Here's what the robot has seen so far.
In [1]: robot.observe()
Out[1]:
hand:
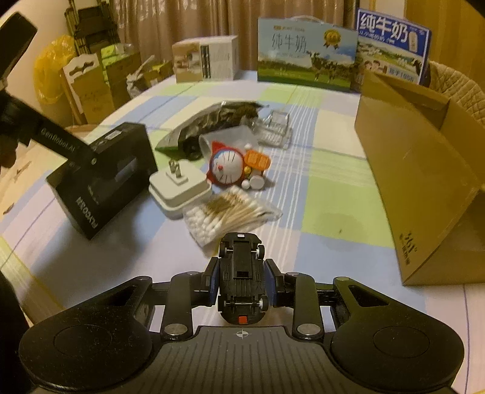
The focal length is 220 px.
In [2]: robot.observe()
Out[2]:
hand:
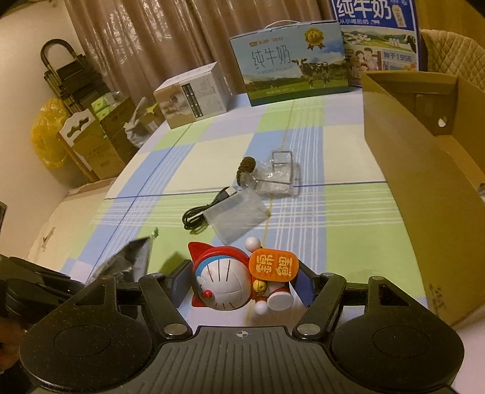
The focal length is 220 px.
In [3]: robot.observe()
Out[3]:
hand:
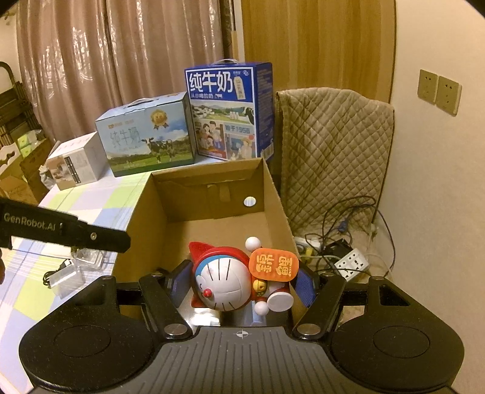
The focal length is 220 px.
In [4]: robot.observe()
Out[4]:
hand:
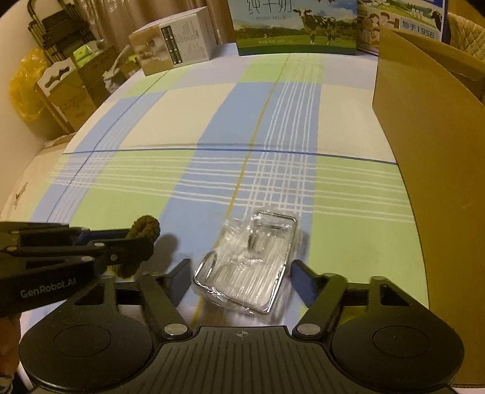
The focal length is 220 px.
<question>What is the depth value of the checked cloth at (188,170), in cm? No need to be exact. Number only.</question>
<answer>25</answer>
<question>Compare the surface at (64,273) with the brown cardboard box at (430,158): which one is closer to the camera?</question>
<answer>surface at (64,273)</answer>
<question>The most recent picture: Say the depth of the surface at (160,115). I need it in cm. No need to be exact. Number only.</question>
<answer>34</answer>
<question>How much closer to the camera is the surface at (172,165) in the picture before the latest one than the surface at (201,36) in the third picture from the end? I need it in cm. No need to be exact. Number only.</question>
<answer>47</answer>
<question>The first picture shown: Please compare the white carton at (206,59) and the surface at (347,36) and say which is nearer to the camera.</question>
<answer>surface at (347,36)</answer>
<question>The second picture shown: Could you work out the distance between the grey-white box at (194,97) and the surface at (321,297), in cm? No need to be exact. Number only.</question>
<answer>61</answer>
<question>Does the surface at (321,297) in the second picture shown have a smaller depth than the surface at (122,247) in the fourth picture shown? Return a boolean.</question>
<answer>true</answer>
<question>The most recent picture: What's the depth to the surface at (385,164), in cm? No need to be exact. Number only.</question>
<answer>21</answer>
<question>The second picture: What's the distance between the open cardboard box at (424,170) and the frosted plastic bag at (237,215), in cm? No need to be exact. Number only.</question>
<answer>23</answer>
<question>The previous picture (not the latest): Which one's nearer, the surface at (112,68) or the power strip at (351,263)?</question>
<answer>power strip at (351,263)</answer>
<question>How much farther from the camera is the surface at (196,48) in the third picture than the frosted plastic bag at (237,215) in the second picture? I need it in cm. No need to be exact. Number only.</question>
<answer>83</answer>
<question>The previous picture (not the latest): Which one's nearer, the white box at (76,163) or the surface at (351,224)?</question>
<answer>white box at (76,163)</answer>
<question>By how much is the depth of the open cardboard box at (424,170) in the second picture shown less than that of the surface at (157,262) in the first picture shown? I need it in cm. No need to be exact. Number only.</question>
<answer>6</answer>
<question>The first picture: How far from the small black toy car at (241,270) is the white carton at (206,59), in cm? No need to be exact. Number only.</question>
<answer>63</answer>
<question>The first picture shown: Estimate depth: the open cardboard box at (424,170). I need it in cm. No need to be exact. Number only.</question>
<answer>15</answer>
